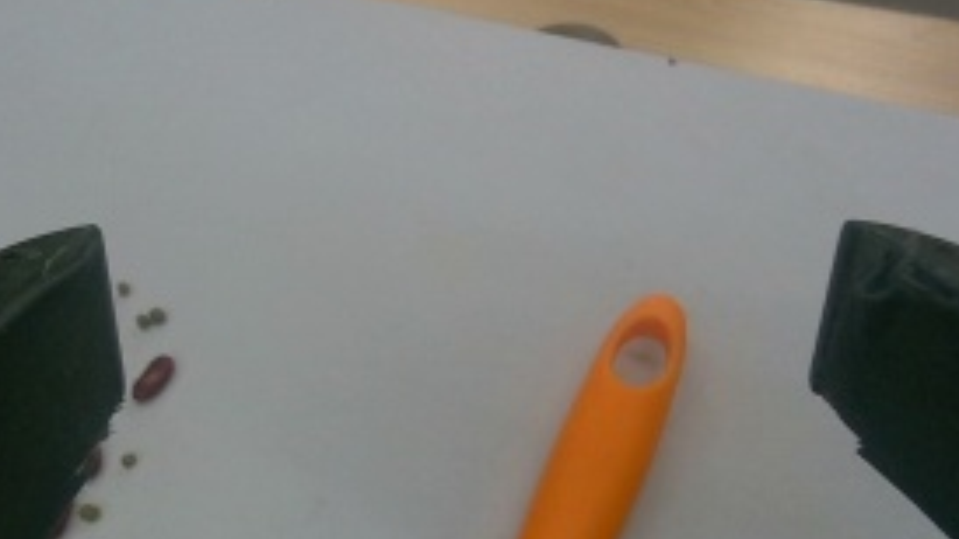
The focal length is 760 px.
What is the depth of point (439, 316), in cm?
25.0
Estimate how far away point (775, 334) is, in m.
0.236
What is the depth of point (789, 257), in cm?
25.5
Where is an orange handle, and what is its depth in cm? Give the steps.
Location: (600, 456)
Endpoints: (544, 474), (630, 503)
Size in the image = √((630 - 544)² + (503 - 474)²) = 91 px
Actual size ≈ 2.3 cm
Depth = focal length · actual size / size in the image = 760 · 2.3 / 91 = 19.2 cm
